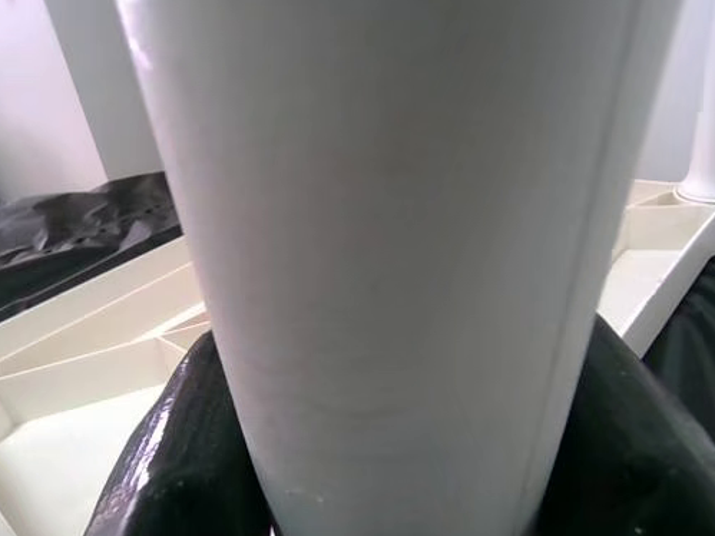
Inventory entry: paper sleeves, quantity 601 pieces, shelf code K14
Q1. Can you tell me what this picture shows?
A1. A close-up of a plain, pale cup-like object between two dark gripper fingers, with light-coloured open compartments and dark crumpled material behind it.

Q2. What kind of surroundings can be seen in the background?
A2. It looks like an indoor spot with pale, open compartments, dark crumpled material and plain light walls.

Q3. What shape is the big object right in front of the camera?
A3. A tapered cylinder, narrower toward the bottom

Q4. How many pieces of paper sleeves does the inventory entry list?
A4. The entry lists 601 pieces.

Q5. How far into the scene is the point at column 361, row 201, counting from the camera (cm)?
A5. approx. 5.1 cm

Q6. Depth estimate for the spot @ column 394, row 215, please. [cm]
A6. approx. 5.2 cm

